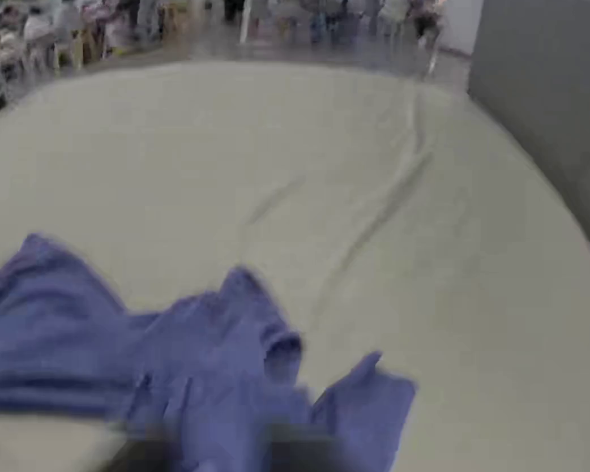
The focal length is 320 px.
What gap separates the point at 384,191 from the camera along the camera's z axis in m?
0.53

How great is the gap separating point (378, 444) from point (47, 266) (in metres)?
0.46

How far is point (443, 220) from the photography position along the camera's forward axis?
49.3 centimetres

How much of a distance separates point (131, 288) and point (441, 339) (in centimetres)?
36.4

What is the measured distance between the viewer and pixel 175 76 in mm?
1025

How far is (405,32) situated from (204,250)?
684.2 centimetres

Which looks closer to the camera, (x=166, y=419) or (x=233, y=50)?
(x=166, y=419)

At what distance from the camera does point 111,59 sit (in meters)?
3.83

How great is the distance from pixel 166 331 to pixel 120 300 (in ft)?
0.27

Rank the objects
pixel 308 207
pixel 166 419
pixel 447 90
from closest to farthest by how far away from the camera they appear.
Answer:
pixel 166 419 < pixel 308 207 < pixel 447 90

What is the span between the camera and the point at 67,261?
357mm

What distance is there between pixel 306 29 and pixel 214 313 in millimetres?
4508

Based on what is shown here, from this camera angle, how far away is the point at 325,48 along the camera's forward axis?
13.538ft

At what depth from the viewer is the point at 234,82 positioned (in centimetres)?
94.3

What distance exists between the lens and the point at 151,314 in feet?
1.03

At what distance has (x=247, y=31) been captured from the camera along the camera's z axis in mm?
3780

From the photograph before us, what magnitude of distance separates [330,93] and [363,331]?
2.519 ft

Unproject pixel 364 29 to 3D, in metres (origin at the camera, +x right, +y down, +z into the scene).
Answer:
(1.488, -3.825, 5.261)

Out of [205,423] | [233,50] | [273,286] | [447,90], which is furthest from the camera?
[233,50]

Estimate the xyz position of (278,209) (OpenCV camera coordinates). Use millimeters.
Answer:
(-23, -39, 471)

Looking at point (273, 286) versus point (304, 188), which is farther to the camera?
point (304, 188)

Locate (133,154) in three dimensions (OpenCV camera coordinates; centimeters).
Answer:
(-31.5, -17.4, 58.0)
